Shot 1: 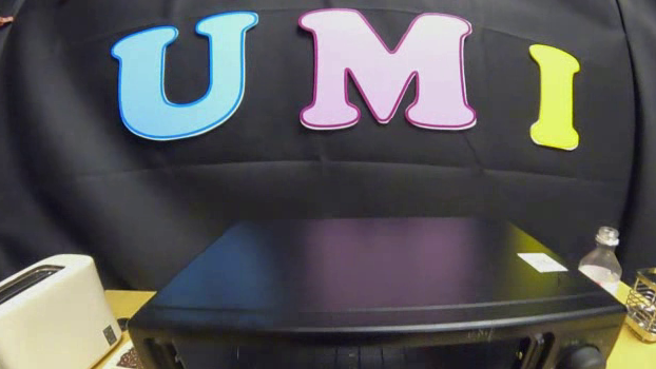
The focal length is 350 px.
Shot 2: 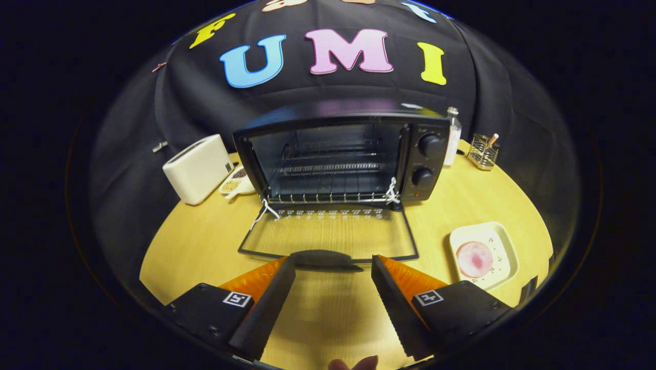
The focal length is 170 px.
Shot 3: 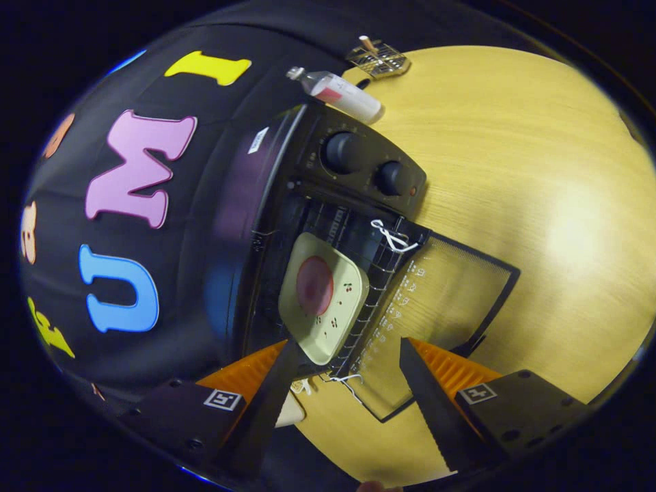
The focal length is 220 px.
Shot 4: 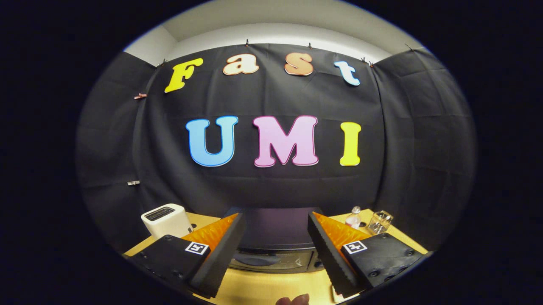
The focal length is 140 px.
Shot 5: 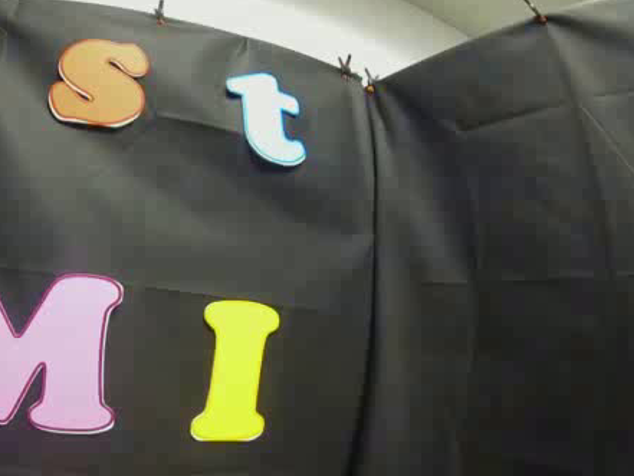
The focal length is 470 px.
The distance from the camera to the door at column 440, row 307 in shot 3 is 21.9 centimeters.
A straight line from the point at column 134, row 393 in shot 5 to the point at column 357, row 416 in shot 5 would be 52.7 centimeters long.
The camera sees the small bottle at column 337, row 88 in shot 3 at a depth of 26.8 centimeters.
